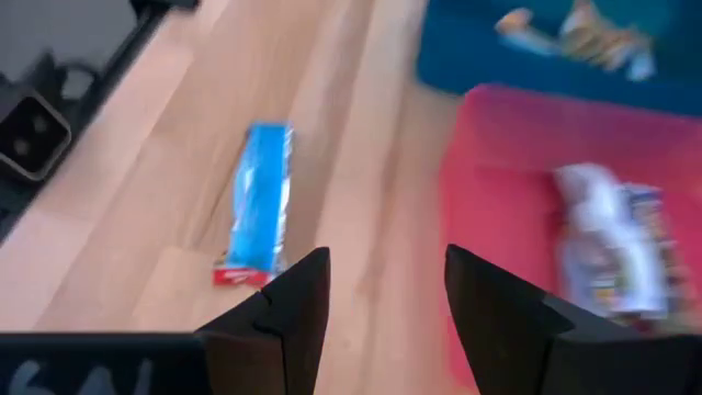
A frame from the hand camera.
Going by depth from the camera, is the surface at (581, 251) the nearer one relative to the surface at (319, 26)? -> yes
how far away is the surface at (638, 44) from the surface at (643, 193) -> 19.4 cm
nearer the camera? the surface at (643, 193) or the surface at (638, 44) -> the surface at (643, 193)
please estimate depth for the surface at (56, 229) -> 22.1 cm
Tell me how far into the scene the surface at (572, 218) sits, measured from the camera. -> 24.9 cm
